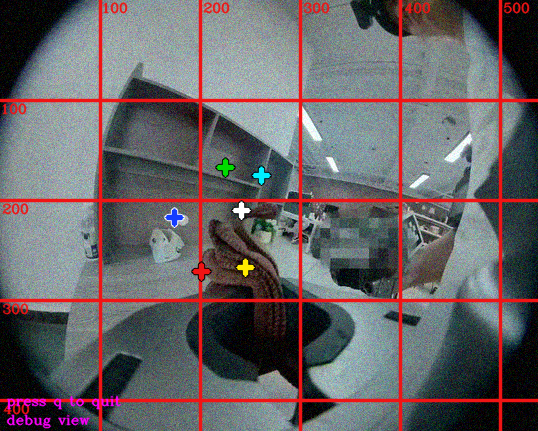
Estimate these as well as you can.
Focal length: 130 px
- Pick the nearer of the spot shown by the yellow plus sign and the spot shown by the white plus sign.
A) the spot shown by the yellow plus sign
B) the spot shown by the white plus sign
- A
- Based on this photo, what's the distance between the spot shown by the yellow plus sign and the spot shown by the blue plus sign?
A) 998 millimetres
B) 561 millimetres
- B
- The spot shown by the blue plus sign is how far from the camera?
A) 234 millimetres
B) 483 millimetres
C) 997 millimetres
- B
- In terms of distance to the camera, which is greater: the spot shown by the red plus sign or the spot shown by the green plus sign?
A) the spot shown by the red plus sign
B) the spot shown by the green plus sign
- B
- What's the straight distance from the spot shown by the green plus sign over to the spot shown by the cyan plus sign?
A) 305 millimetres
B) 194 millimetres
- B
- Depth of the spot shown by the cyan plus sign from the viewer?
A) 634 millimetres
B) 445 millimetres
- A
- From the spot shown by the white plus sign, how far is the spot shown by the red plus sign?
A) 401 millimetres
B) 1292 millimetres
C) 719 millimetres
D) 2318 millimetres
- A
